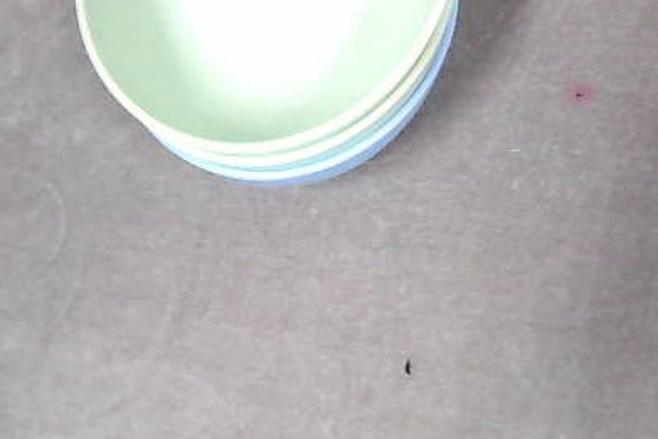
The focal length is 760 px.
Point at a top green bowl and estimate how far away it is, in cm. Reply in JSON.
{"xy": [243, 41], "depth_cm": 35.9}
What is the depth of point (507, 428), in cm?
30.4
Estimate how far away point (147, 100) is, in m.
0.287
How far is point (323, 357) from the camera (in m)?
0.328
